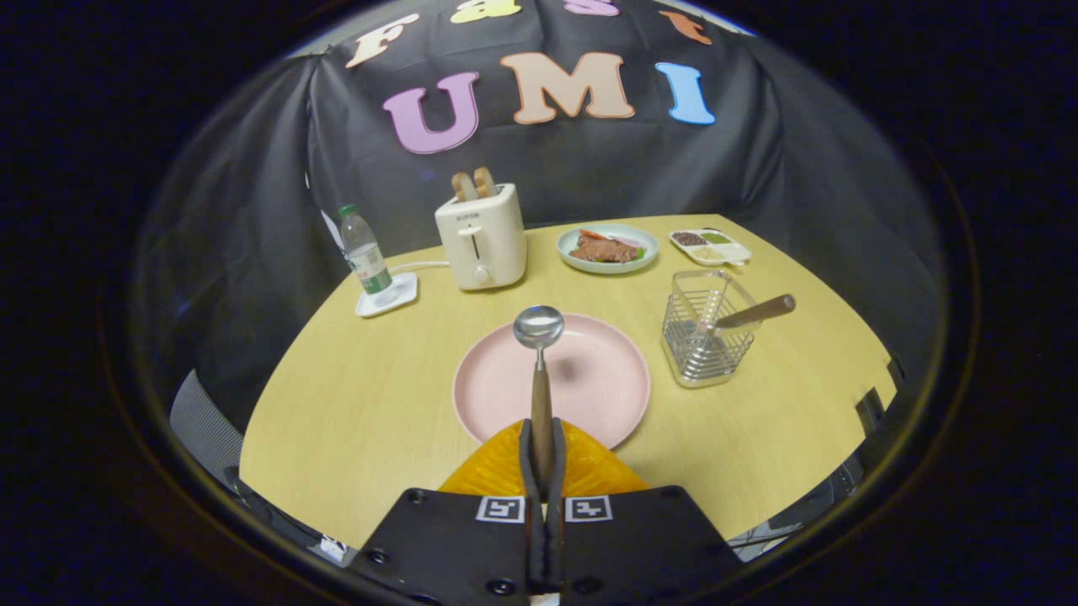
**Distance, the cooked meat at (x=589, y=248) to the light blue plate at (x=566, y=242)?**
0.09 m.

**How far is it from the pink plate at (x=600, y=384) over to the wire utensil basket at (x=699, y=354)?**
0.11 m.

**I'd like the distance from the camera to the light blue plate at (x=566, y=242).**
0.58 m.

